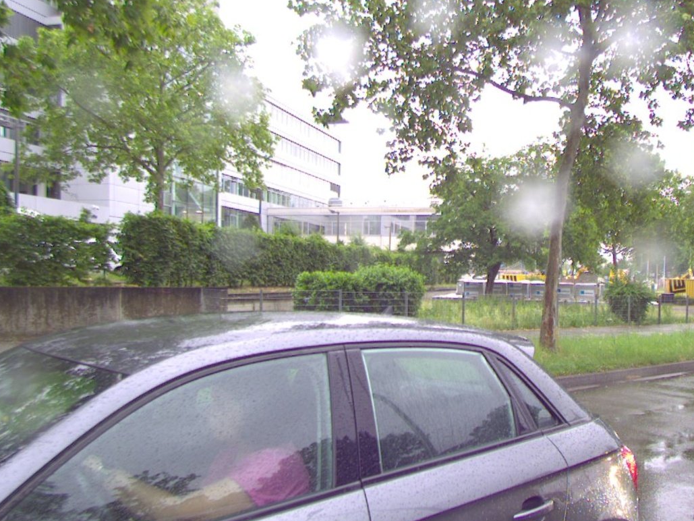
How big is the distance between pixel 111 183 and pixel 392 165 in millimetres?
44384

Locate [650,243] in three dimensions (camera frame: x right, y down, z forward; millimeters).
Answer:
(23421, -1337, 49476)

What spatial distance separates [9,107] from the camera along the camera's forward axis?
9.59 m

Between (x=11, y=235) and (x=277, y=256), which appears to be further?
(x=277, y=256)

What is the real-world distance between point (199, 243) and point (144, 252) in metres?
2.12

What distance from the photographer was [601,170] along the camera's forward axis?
1484 centimetres

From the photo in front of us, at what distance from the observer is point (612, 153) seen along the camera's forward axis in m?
16.0

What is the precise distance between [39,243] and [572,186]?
13.2 meters

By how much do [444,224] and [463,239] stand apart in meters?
2.95

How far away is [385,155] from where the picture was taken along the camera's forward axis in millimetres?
14337

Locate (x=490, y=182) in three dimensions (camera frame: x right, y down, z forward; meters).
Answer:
(7.14, -3.73, 32.73)

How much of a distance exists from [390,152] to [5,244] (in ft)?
30.2

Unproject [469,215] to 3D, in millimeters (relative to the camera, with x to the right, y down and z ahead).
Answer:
(6202, -2167, 33339)

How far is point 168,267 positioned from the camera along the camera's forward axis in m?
18.7

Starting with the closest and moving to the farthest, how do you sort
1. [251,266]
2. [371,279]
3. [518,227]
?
[371,279] → [251,266] → [518,227]

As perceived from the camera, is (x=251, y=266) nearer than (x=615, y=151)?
No

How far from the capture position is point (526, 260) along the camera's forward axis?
104 ft

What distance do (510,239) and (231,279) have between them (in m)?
15.0

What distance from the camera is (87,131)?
29392 mm

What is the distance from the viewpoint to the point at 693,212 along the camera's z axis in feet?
88.6

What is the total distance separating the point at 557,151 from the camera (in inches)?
650

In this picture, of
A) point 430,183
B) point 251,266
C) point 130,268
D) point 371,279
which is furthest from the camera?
point 251,266
